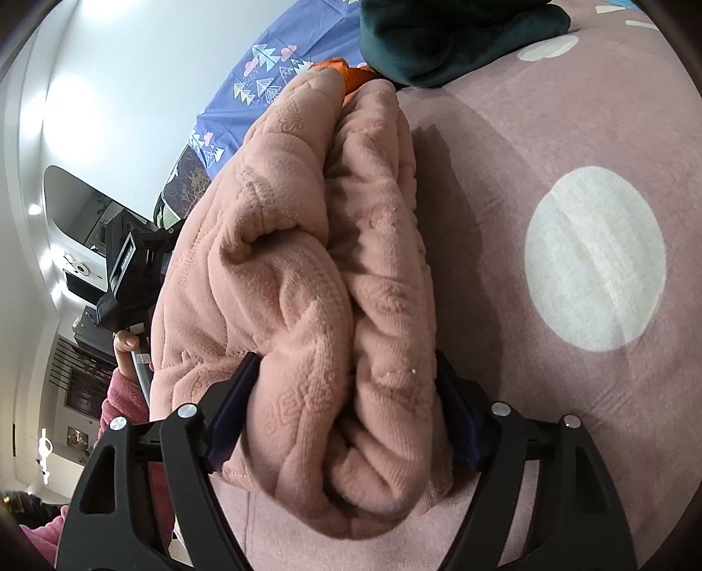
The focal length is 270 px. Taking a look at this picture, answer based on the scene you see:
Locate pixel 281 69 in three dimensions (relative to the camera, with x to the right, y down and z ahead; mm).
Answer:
(-258, -841, 771)

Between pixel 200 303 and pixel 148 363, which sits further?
pixel 148 363

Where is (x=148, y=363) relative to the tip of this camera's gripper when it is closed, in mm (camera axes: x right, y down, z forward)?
(-191, 38, 68)

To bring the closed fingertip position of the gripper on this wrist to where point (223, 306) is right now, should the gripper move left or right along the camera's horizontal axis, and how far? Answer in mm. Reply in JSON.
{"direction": "left", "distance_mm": 47}

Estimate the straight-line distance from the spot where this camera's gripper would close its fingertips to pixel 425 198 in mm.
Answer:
97

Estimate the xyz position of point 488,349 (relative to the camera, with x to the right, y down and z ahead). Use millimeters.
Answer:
(51, 23, 87)

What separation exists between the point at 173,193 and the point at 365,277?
1.681m

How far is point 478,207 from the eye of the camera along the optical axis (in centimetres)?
11.3

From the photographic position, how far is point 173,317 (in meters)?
0.109

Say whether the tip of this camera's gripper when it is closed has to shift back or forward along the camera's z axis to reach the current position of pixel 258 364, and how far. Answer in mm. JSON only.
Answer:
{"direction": "back", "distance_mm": 37}

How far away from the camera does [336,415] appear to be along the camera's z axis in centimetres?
7.3

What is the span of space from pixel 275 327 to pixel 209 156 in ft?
4.437

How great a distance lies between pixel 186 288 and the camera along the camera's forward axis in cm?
10.8

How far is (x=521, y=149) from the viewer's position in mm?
102

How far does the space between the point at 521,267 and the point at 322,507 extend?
4.25 inches

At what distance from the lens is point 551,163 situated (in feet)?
0.284

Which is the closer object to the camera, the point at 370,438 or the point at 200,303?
the point at 370,438

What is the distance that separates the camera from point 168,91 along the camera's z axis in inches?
35.01

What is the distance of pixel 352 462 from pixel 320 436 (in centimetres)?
1.3

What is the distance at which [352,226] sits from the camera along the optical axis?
0.093 metres

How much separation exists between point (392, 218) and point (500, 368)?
2.52 inches

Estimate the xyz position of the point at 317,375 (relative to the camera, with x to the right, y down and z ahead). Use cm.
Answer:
(-0.8, 2.5, 7.1)

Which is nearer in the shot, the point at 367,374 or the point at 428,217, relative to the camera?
the point at 367,374

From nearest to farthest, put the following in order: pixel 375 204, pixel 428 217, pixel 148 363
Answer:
pixel 375 204, pixel 428 217, pixel 148 363

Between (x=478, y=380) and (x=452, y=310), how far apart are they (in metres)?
0.032

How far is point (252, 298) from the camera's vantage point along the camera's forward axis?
0.269ft

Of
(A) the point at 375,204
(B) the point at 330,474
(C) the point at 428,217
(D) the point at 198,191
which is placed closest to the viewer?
(B) the point at 330,474
